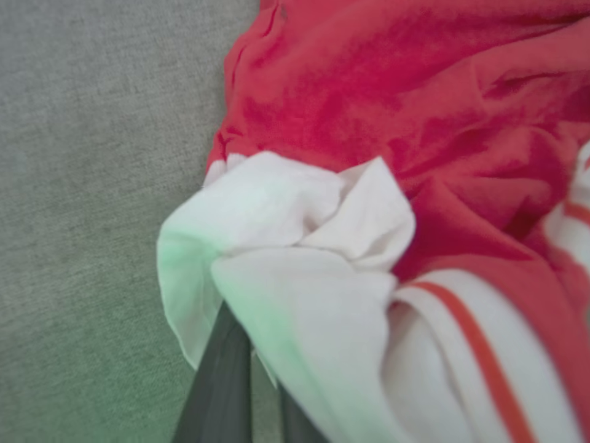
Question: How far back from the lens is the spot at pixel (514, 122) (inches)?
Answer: 5.6 inches

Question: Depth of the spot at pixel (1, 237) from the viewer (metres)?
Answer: 0.103 metres

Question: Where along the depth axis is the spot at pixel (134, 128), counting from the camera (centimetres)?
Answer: 12.3 centimetres

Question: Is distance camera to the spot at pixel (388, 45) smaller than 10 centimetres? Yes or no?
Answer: No

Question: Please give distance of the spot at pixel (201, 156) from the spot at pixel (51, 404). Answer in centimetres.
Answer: 11.0 centimetres

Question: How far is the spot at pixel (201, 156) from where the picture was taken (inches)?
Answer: 5.0 inches

